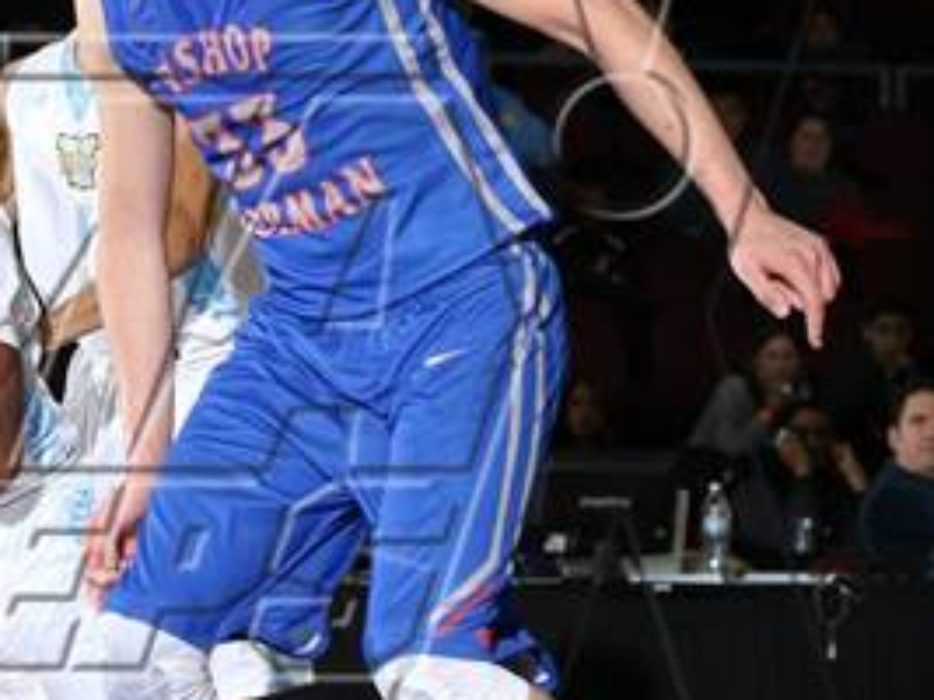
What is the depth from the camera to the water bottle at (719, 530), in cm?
1235.9
